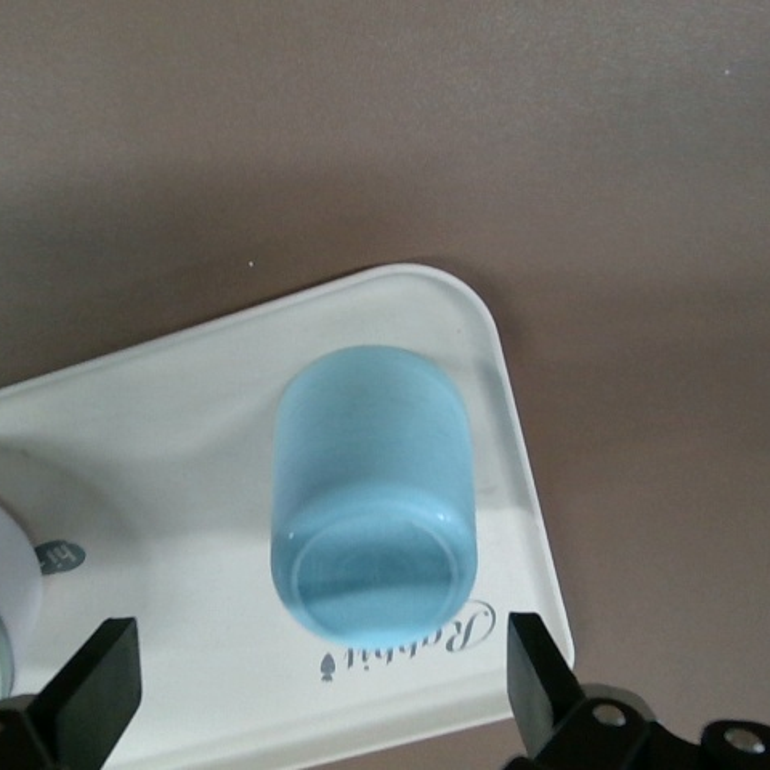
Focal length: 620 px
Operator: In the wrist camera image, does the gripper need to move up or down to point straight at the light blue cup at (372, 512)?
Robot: Go up.
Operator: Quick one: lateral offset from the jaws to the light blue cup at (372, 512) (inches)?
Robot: I'd say 0.5 inches right.
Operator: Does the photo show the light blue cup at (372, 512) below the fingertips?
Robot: No.
